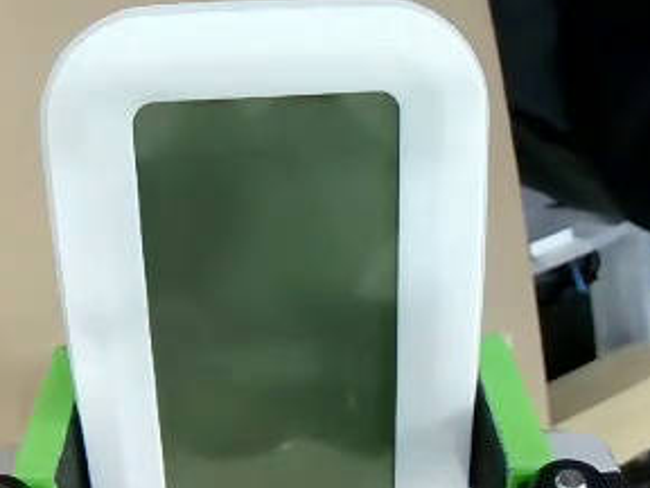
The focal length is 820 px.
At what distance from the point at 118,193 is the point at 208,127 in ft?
0.05

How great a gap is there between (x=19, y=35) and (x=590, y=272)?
1.39 m

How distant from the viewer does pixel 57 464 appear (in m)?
0.11

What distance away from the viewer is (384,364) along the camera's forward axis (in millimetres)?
124

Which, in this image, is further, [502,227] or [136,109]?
[502,227]

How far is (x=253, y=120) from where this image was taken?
11.0 cm

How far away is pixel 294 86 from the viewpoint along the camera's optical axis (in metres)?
0.11

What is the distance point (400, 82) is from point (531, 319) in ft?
1.87

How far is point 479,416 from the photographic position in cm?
13.0

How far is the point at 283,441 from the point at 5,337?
45.5cm

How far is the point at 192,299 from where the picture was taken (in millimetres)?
117

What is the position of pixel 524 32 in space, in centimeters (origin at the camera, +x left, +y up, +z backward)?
(-19.4, 19.9, -75.8)

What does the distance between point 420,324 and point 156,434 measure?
4.3 centimetres

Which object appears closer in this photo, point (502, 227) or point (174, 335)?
point (174, 335)

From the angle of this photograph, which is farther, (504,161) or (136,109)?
(504,161)

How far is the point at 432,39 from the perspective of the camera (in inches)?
4.32

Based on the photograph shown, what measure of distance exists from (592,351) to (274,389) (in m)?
1.69

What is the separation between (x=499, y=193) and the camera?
0.62m

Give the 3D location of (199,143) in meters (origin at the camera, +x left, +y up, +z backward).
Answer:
(0.017, 0.014, -0.110)

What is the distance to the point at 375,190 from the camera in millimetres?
115

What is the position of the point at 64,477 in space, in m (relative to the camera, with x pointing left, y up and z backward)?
(0.038, -0.035, -0.115)
